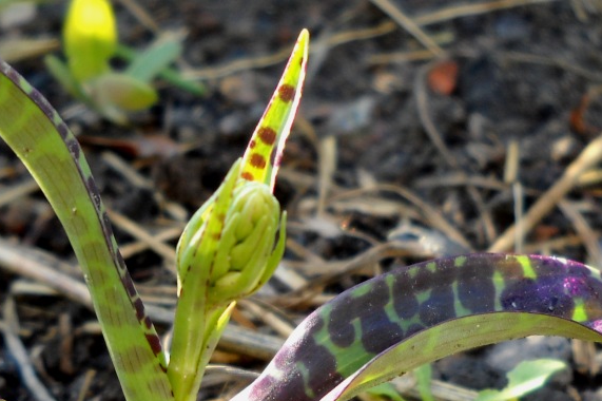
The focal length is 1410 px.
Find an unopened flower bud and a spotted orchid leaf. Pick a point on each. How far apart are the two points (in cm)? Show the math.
Unopened flower bud: pixel (233, 241), depth ≈ 15.7 cm
Spotted orchid leaf: pixel (403, 345), depth ≈ 16.8 cm
Gap across the image ≈ 2.4 cm
Depth gap = 16.8 - 15.7 = 1.1 cm
Distance = √(gap across the image² + depth gap²) = √(2.4² + 1.1²) = 2.6 cm
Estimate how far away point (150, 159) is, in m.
0.301
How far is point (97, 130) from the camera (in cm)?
30.8
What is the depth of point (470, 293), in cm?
18.3
